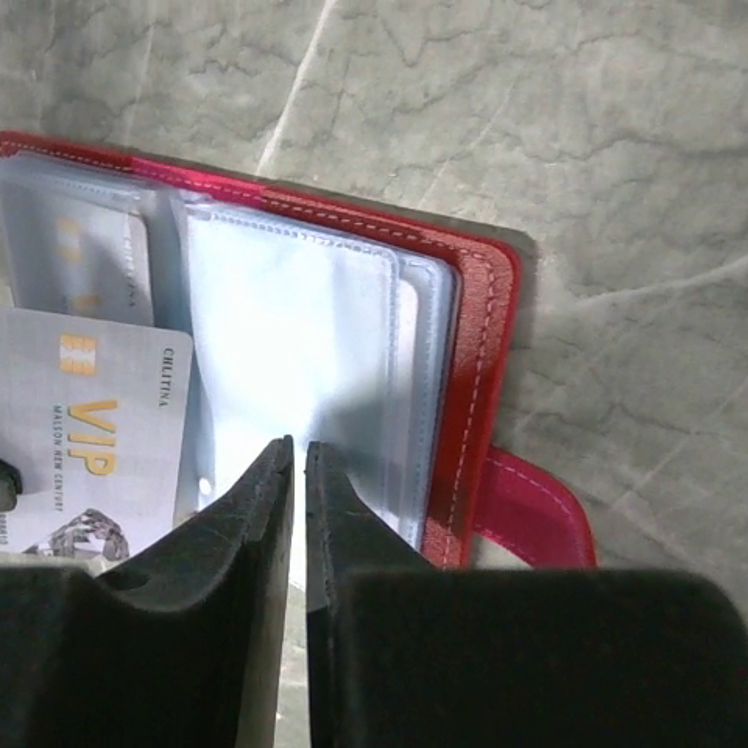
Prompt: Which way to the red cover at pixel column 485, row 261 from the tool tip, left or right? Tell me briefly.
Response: That's right.

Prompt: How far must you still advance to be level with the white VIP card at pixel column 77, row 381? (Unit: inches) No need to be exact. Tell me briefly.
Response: The white VIP card at pixel column 77, row 381: 1 inch.

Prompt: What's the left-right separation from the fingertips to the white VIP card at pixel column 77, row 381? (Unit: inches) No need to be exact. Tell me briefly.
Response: Roughly 2 inches left.

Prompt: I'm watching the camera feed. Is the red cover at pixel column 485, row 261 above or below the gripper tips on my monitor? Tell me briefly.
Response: In the 2D image, the red cover at pixel column 485, row 261 is above the gripper tips.

